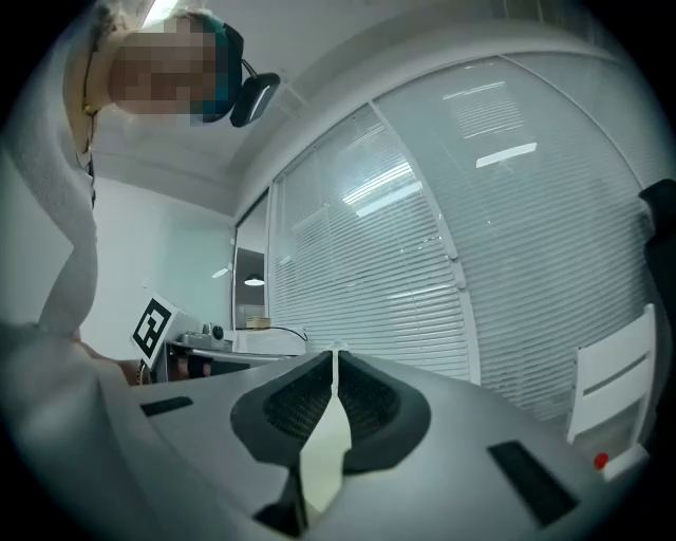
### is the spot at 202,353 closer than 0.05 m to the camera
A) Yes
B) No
B

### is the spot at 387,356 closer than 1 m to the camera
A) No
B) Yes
B

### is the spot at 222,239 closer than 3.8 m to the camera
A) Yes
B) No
A

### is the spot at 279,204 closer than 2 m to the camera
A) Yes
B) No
A

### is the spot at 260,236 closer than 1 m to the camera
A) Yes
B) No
B

